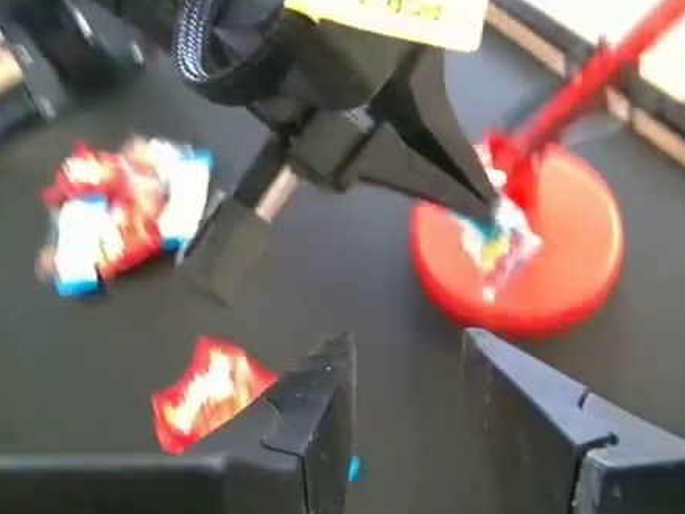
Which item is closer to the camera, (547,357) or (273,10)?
(273,10)

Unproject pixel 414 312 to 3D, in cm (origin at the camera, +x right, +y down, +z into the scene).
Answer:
(5.4, 4.1, 37.3)

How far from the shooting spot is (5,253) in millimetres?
492

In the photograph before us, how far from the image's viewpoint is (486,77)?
1.501 feet

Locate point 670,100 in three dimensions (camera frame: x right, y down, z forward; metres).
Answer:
(0.261, -0.125, 0.387)

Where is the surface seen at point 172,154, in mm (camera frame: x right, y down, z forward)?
(-160, -96, 487)

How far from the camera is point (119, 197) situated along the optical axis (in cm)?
46.9

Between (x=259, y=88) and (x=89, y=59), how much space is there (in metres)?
0.47

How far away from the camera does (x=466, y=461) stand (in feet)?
1.05

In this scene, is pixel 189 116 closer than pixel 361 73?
No

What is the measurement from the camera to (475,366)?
95mm

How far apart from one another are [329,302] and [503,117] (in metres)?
0.22

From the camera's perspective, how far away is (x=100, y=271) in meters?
0.44

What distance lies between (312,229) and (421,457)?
198 mm

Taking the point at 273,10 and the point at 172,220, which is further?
the point at 172,220

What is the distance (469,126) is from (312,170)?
0.977 ft

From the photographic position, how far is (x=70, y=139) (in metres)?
0.54

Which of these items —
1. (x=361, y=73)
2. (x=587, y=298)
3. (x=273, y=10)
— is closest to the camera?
(x=273, y=10)

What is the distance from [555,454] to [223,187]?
435mm

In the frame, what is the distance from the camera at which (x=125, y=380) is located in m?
0.40

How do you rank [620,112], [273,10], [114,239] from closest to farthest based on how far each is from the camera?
1. [273,10]
2. [620,112]
3. [114,239]

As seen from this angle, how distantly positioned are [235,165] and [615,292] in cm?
33.7

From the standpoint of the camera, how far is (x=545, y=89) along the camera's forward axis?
43.6 cm
